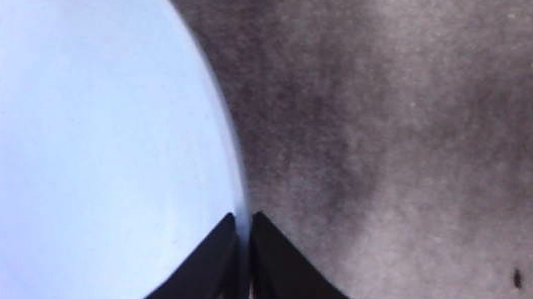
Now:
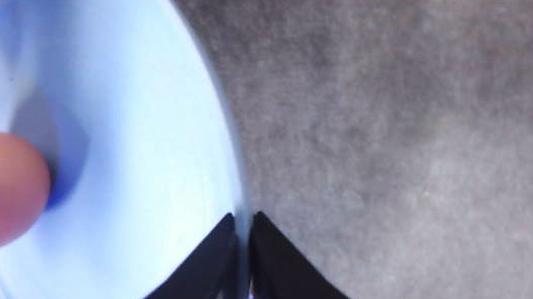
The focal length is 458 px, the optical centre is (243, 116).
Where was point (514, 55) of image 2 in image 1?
[451, 288]
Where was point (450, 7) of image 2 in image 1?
[386, 227]
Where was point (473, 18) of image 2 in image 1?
[409, 243]
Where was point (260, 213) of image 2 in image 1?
on the gripper
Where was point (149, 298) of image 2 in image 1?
on the gripper
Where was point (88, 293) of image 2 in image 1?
out of view
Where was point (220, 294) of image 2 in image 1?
on the gripper
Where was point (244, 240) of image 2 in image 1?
on the gripper
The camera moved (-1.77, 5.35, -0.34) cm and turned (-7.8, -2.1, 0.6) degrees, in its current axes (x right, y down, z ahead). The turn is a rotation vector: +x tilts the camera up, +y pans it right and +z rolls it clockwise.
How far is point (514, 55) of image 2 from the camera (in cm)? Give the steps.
Match in image 1: (451, 288)
Lens distortion: small
With the camera's turn undone = (451, 288) rotated by (7.8, 2.1, -0.6) degrees = (464, 220)
Shift in y = 220 - 55 = 165 px
Pixels from centre = 220 - 116 = 104 px
Depth = (focal length × move down - pixels from centre × move ahead) / shift = (458 × 5.35 - 104 × (-0.34)) / 165 = (2450.3 - (-35.36)) / 165 = 2485.66 / 165 = 15.1 cm
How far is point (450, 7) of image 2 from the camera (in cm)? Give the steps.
Match in image 1: (386, 227)
Lens distortion: small
With the camera's turn undone = (386, 227) rotated by (7.8, 2.1, -0.6) degrees = (402, 162)
Shift in y = 162 - 7 = 155 px
Pixels from centre = 162 - 116 = 46 px
Depth = (focal length × move down - pixels from centre × move ahead) / shift = (458 × 5.35 - 46 × (-0.34)) / 155 = (2450.3 - (-15.64)) / 155 = 2465.94 / 155 = 15.9 cm
